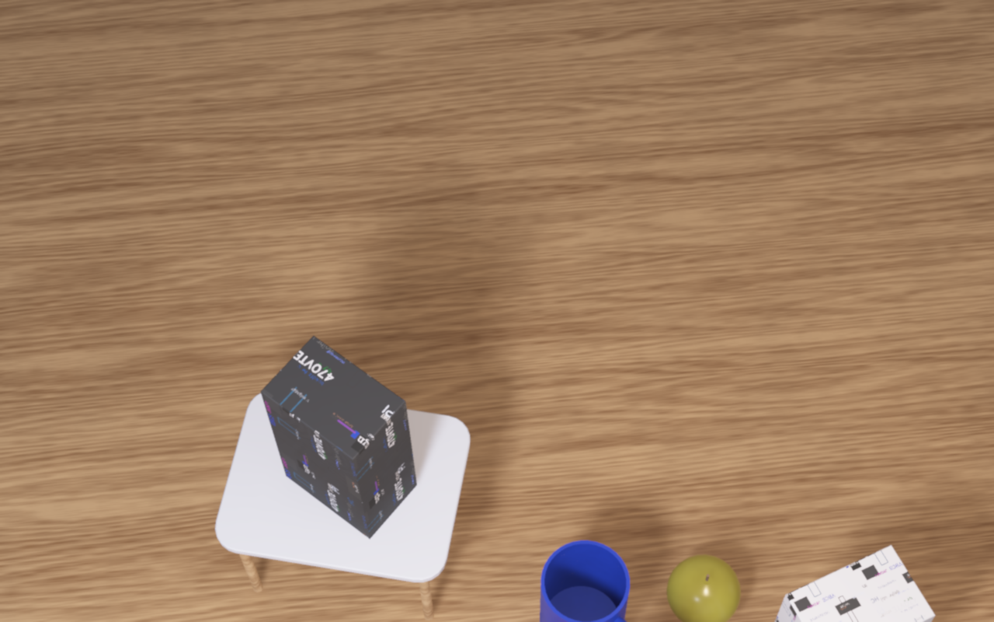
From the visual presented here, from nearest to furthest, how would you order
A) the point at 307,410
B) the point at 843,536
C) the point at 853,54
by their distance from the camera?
the point at 307,410 < the point at 843,536 < the point at 853,54

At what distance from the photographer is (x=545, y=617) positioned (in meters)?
1.41

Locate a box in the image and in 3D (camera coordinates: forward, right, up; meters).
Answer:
(342, 435), at (1.251, -0.117, -0.094)

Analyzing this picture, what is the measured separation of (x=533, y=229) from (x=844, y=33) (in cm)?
42.4

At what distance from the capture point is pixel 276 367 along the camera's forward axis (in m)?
1.61

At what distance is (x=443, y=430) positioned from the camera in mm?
1430

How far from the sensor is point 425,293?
165.1cm

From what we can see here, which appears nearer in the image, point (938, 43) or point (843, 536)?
point (843, 536)

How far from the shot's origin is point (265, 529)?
1.39m

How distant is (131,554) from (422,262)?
405mm

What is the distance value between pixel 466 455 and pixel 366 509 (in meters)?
0.12

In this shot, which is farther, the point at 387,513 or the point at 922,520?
the point at 922,520

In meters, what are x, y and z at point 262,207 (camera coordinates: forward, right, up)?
(1.703, -0.241, 0.106)

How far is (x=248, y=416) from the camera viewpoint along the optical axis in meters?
1.44

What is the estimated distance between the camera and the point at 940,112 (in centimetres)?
175.2

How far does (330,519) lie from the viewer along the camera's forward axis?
4.563ft

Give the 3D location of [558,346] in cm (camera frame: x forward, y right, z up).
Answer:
(161.9, 6.0, -3.5)

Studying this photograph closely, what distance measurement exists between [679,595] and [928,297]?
16.72 inches
